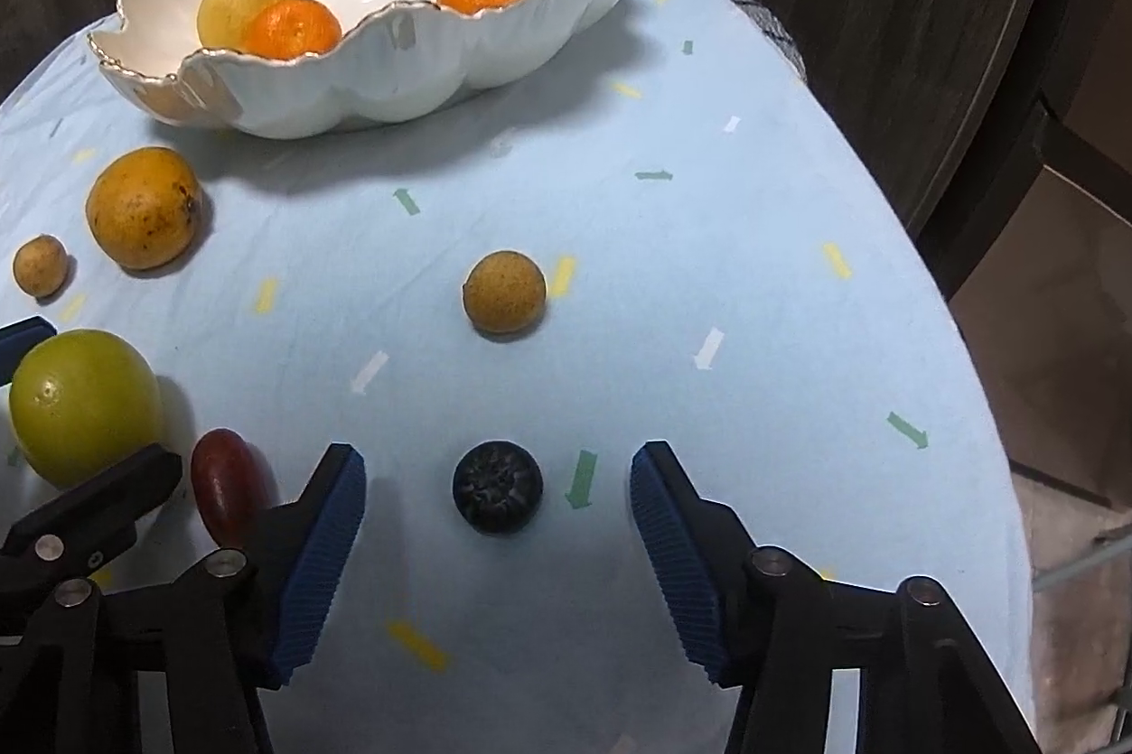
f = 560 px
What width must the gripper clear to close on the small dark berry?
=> 0.021 meters
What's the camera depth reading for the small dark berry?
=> 0.122 meters
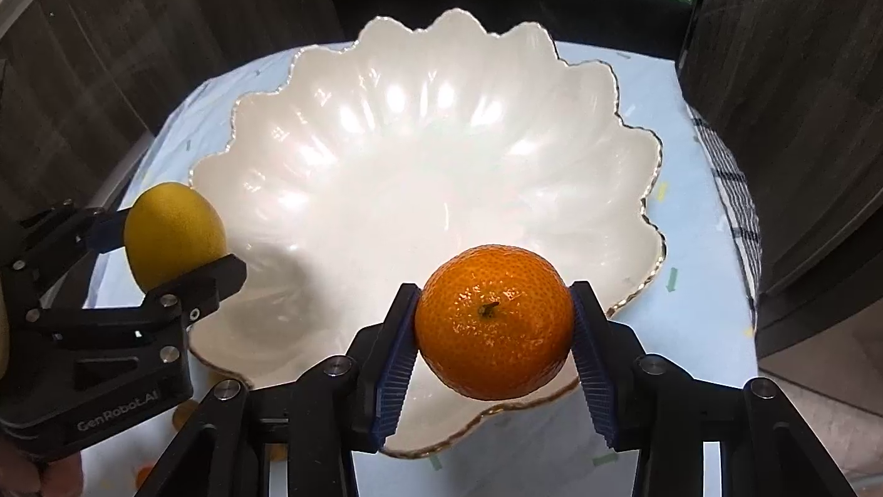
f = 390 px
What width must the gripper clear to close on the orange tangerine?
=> 0.043 meters
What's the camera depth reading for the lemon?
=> 0.117 meters
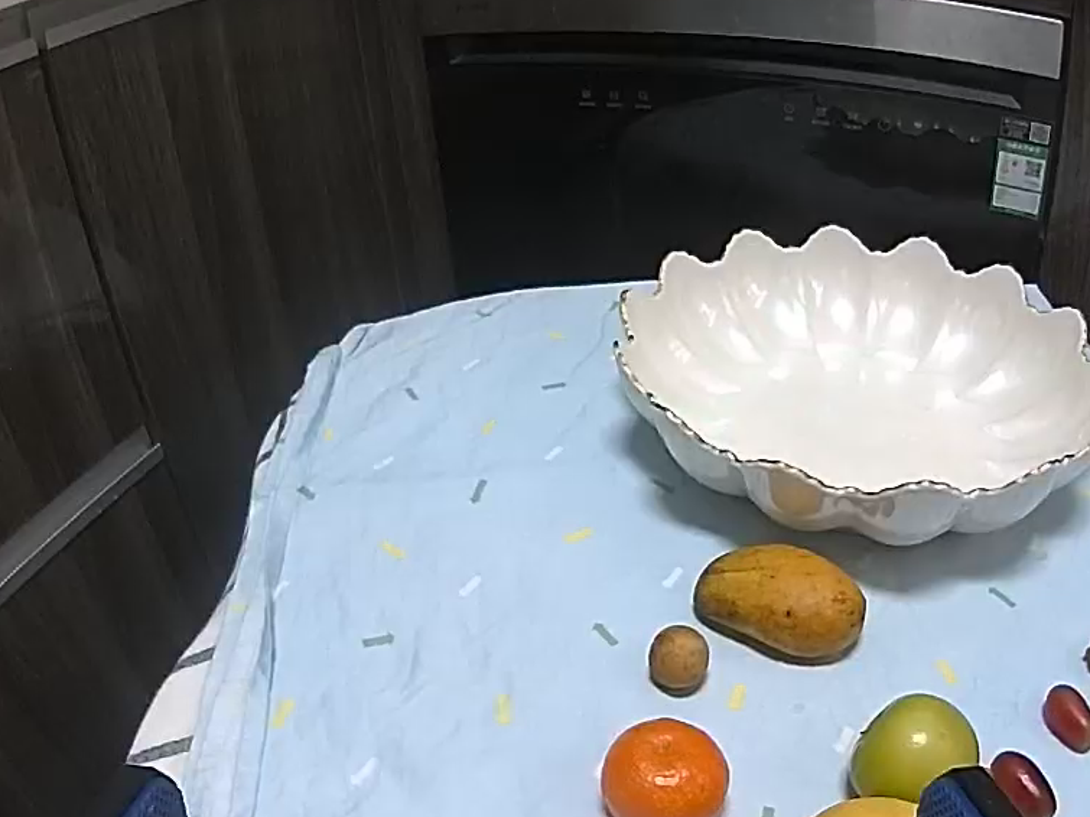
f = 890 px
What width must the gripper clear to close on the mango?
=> 0.047 meters
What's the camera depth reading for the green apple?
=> 0.286 meters
